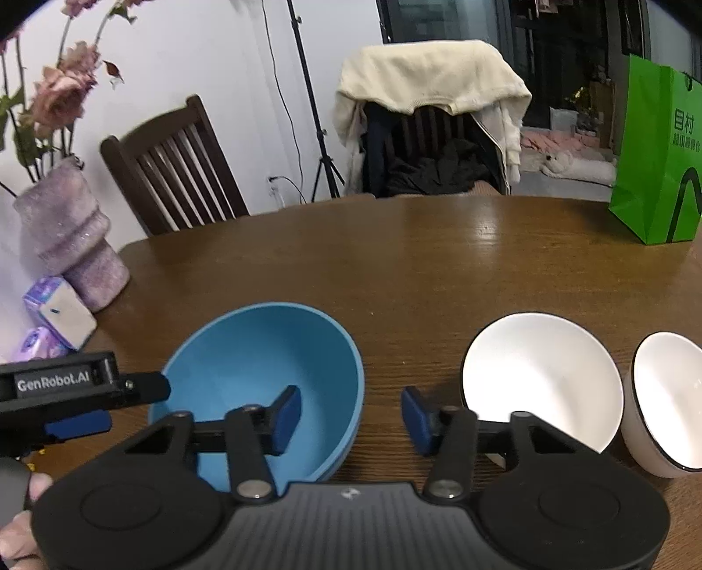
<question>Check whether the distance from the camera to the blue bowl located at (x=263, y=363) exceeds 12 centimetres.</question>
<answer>Yes.</answer>
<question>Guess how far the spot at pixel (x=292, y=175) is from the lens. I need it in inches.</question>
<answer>The depth of the spot at pixel (x=292, y=175) is 58.7 inches.</answer>
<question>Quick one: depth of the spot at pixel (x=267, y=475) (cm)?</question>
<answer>Seen from the camera, the spot at pixel (x=267, y=475) lies at a depth of 6.0 centimetres.</answer>
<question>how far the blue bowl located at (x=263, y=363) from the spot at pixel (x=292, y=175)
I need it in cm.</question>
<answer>A straight line from the blue bowl located at (x=263, y=363) to the spot at pixel (x=292, y=175) would be 145.7 centimetres long.</answer>
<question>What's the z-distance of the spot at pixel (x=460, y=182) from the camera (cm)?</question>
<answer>The distance between the lens and the spot at pixel (x=460, y=182) is 97.7 centimetres.</answer>
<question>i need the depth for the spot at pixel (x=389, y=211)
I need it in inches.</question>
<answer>Along the camera's viewing axis, the spot at pixel (x=389, y=211) is 17.6 inches out.</answer>
